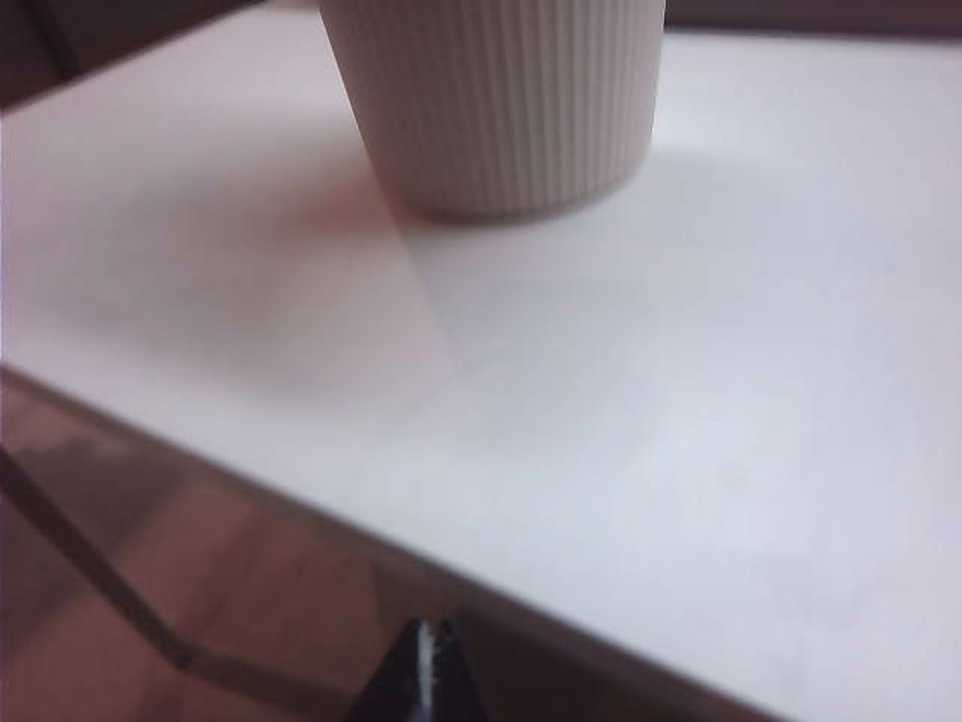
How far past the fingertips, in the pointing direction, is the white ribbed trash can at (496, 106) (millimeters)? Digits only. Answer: 314
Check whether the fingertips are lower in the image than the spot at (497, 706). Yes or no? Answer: no
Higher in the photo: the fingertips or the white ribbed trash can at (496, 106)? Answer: the white ribbed trash can at (496, 106)
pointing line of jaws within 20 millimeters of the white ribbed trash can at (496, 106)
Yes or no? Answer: yes
